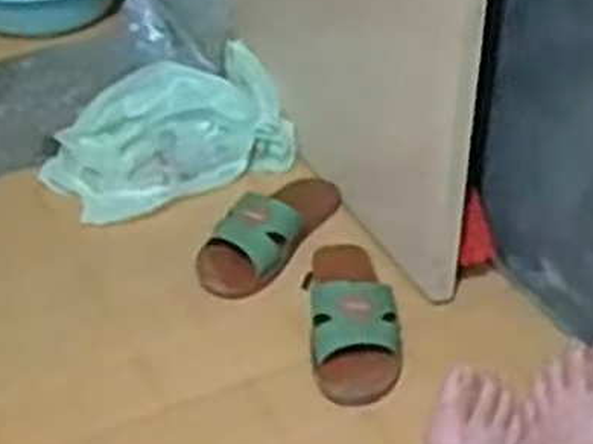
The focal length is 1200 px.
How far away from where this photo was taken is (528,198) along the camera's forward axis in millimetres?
1289

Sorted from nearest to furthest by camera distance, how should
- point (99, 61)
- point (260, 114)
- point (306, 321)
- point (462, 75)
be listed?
point (462, 75), point (306, 321), point (260, 114), point (99, 61)

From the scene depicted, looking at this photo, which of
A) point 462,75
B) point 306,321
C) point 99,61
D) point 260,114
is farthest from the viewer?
point 99,61

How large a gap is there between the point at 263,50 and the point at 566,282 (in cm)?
48.4

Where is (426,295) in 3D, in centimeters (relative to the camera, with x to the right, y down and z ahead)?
(13.4, 7.6, 127.8)

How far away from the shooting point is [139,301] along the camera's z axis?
50.66 inches

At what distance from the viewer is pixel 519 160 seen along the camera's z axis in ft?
4.197

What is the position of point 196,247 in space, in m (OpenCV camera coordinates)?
(-0.111, 0.028, 1.329)

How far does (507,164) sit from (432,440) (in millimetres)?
427

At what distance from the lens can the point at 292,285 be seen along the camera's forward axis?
1.273 metres

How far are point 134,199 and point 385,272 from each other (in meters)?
0.306

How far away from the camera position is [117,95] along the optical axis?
148.7cm

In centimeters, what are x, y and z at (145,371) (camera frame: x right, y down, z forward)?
(-15.3, 15.2, 121.6)

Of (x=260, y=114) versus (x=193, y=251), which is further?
(x=260, y=114)

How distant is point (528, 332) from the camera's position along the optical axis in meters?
1.266

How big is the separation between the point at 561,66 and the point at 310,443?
16.70 inches

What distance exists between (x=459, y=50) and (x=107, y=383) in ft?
1.558

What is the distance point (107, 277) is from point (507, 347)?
1.401ft

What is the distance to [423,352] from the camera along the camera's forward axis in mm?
1212

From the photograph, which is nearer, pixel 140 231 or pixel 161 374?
pixel 161 374

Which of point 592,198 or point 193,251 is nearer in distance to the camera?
point 592,198

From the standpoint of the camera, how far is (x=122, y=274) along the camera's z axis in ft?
4.301

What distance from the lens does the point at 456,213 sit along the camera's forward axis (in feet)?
3.964
